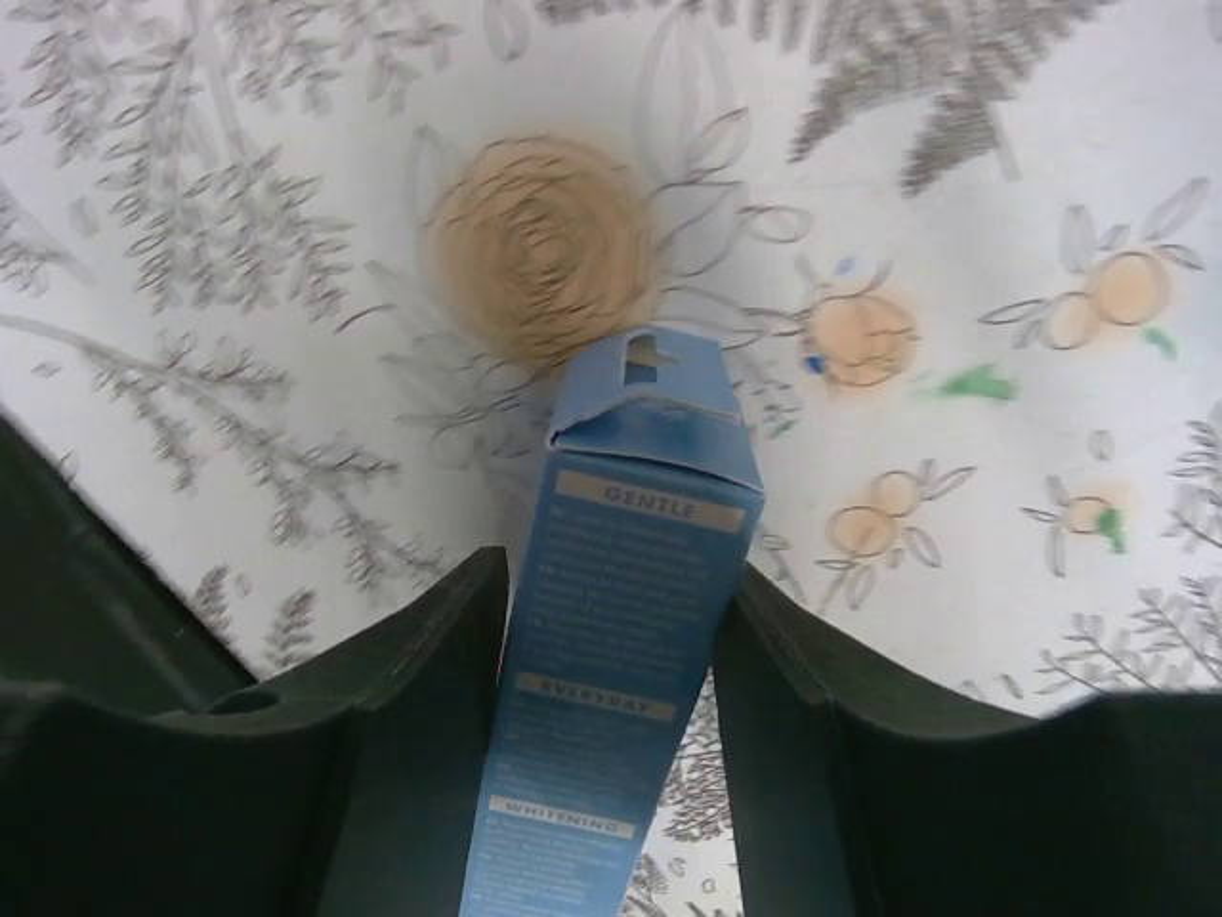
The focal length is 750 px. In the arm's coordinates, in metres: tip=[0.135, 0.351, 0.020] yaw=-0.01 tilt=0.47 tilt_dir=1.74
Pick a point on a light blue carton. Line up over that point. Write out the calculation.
Light blue carton: at (652, 491)
Going straight down, the gripper lands at: (604, 563)
Offset right in the picture ≈ 0.011 m
Offset up in the picture ≈ 0.032 m
Picture right, in the arm's axes = (cos(yaw), sin(yaw)) = (cos(-0.01), sin(-0.01)) = (1.000, -0.010)
Picture up, in the arm's axes = (-sin(yaw), cos(yaw)) = (0.010, 1.000)
Move = offset right × picture right + offset up × picture up = 0.011 × (1.000, -0.010) + 0.032 × (0.010, 1.000) = (0.011, 0.032) m
Target = tip + move = (0.135, 0.351) + (0.011, 0.032) = (0.146, 0.383) m
Distance to move = √(0.011² + 0.032²) = 0.034 m
Lined up before moving (within 0.02 m)? 0.034 ≥ 0.02, so no
